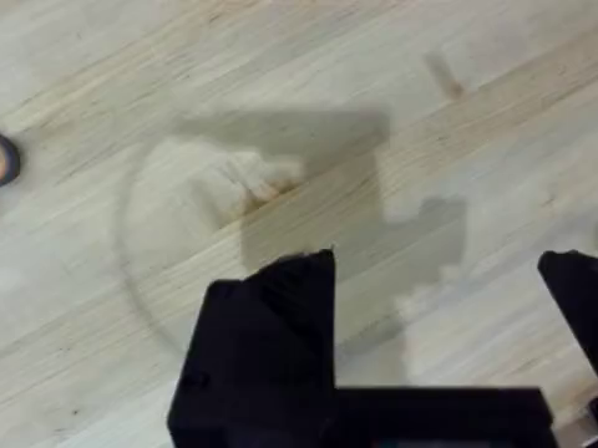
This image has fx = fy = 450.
Query: What is the depth value of the spot at pixel (148, 157)?
Result: The spot at pixel (148, 157) sits about 37 centimeters away.
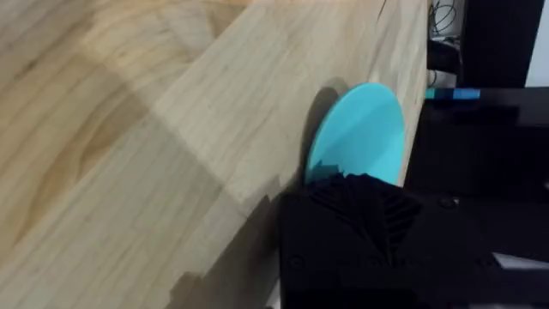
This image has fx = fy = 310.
Query: What is the depth value of the spot at pixel (459, 151)?
Result: The spot at pixel (459, 151) sits about 188 centimeters away.
